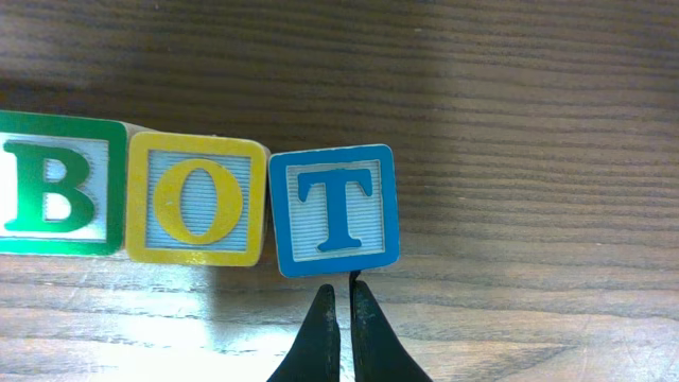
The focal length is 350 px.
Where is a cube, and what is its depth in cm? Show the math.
Position in the image: (62, 152)
Endpoints: (67, 253), (71, 116)
Span in the image = sqrt((71 - 67)^2 + (253 - 116)^2) = 137 px
True span ≈ 2.9 cm
Distance = focal length * true span / span in the image = 350 * 2.9 / 137 = 7.4 cm
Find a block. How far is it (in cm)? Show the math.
Position in the image: (333, 184)
Endpoints: (272, 216), (396, 205)
Span in the image = sqrt((396 - 272)^2 + (216 - 205)^2) = 124 px
True span ≈ 3.0 cm
Distance = focal length * true span / span in the image = 350 * 3.0 / 124 = 8.5 cm
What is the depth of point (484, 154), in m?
0.118
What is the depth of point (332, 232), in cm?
8.2
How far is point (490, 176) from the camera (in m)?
0.119
